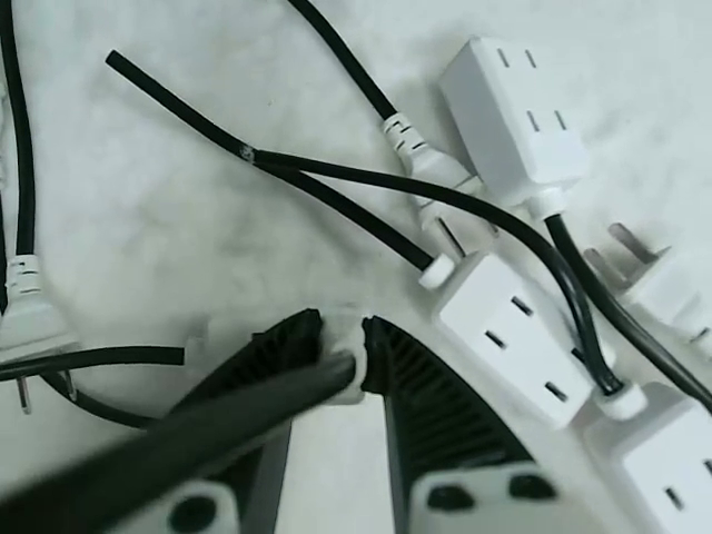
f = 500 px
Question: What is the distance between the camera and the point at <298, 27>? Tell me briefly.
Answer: 0.179 metres, roughly.

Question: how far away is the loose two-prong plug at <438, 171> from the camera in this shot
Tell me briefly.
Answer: It's about 0.159 metres away.

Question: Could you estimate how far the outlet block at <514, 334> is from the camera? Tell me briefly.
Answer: Roughly 0.138 metres.

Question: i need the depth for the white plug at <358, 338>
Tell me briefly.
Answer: Looks like 0.125 metres.

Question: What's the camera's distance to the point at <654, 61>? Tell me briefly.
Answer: I'd say 0.172 metres.

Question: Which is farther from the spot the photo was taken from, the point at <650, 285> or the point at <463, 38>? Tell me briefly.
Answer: The point at <463, 38> is deeper.

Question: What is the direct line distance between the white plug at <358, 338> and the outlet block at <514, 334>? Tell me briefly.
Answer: The distance is about 0.044 metres.

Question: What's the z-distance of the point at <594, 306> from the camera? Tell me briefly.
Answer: The camera is 0.158 metres from the point at <594, 306>.

